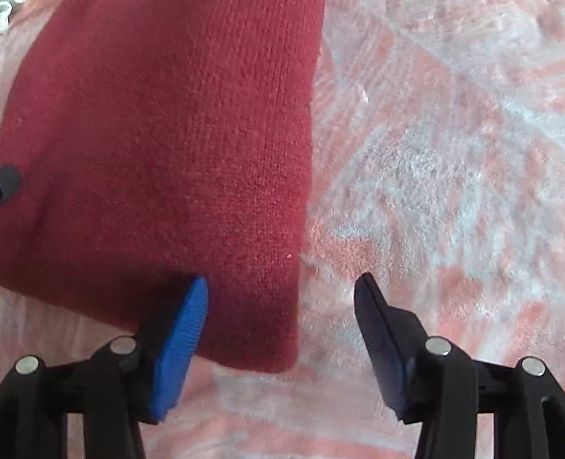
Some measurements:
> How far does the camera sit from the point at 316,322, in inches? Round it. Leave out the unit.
6
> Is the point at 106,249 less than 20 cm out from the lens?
yes
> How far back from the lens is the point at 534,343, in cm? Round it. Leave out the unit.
11
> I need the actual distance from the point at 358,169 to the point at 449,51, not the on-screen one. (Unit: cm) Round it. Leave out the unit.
9
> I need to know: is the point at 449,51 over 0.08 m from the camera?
yes
